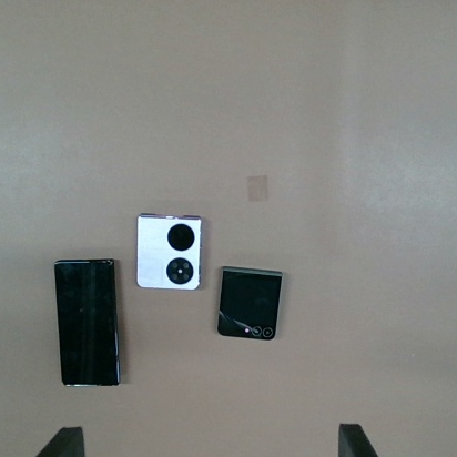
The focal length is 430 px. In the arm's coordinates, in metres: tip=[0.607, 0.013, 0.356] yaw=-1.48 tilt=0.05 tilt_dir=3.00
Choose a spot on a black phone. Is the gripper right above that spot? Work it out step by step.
Black phone: at (85, 287)
Spot straight below the gripper: (235, 281)
Gap right in the image: about -0.181 m
Gap up in the image: about -0.004 m
Image right, in the arm's axes = (cos(yaw), sin(yaw)) = (cos(-1.48), sin(-1.48)) = (0.091, -0.996)
Image up, in the arm's axes = (-sin(yaw), cos(yaw)) = (0.996, 0.091)
Move = gap right * image right + gap up * image up = -0.181 * (0.091, -0.996) + (-0.004) * (0.996, 0.091) = (-0.020, 0.180) m
New position = tip + move = (0.607, 0.013) + (-0.020, 0.180) = (0.587, 0.193) m
Length of the move = sqrt((-0.020)^2 + 0.180^2) = 0.181 m
Lined up (within 0.02 m)? 0.181 >= 0.02, so no
